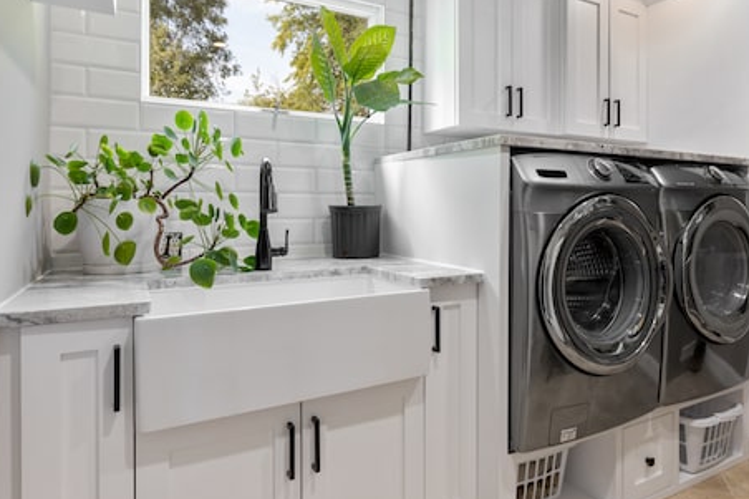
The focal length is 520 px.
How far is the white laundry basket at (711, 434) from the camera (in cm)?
230.3
